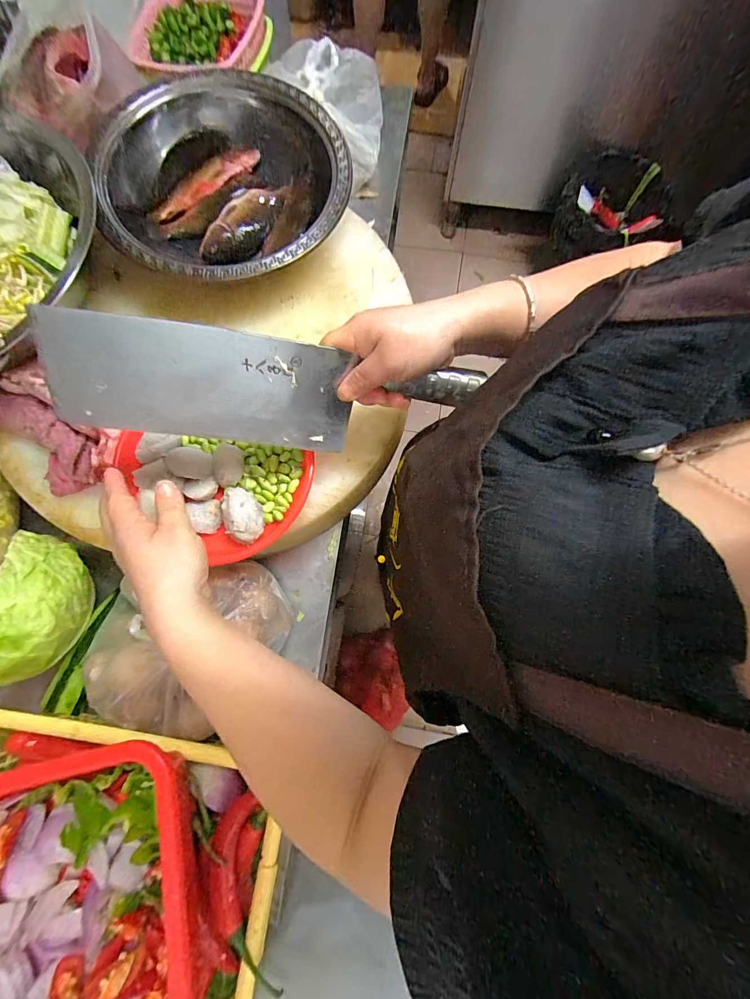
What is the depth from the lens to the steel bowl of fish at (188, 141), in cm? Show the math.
Opposite edges: (92, 175), (352, 175)
Actual size parallel to the image plane: about 29.2 cm
Apparent size = 352 - 92 = 260 px
Focal length: about 370 px
Distance = focal length * actual size / apparent size = 370 * 29.2 / 260 = 41.6 cm
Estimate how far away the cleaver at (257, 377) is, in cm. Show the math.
Opposite edges: (28, 322), (485, 377)
Actual size parallel to the image plane: about 36.4 cm
Apparent size = sqrt((485 - 28)^2 + (377 - 322)^2) = 460 px
Distance = focal length * actual size / apparent size = 370 * 36.4 / 460 = 29.3 cm
